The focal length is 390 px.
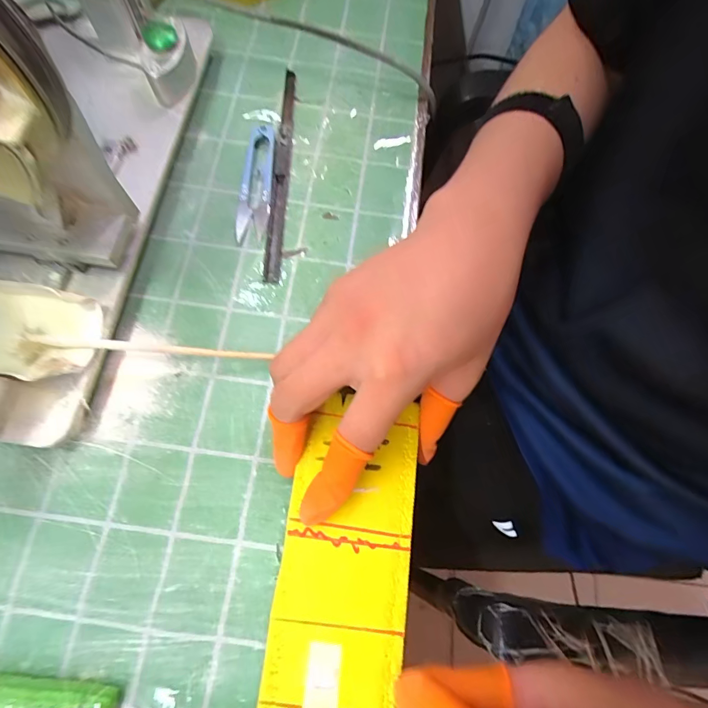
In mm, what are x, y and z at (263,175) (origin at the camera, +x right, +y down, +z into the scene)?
(-71, -139, 306)

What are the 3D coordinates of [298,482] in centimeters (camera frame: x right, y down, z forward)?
(-3.1, 7.2, 21.9)

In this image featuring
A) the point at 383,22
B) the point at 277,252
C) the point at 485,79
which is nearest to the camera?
the point at 277,252

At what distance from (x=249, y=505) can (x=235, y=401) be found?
64 millimetres

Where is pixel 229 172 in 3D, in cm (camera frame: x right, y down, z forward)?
(-9.7, -14.1, 30.5)

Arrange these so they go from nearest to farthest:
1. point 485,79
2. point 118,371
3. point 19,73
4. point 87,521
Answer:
point 19,73, point 87,521, point 118,371, point 485,79

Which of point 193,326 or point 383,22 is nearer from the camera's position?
point 193,326

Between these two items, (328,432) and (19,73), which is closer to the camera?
(19,73)

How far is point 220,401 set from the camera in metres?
0.253

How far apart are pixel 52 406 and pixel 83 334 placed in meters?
0.044

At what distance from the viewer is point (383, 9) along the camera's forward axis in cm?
36.8

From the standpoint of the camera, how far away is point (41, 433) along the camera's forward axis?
221 mm

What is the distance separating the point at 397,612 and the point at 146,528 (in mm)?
149

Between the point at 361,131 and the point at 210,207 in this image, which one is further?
the point at 361,131

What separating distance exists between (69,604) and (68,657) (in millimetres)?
25

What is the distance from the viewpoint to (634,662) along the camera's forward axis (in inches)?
9.95

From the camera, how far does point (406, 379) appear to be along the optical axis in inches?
7.00

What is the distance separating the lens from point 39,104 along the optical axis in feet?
0.483

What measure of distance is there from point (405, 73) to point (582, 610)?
441mm

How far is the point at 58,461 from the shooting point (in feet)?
0.770

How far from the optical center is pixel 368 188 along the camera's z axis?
0.309m

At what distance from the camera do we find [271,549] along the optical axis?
0.227m

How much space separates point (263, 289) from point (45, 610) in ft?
0.724
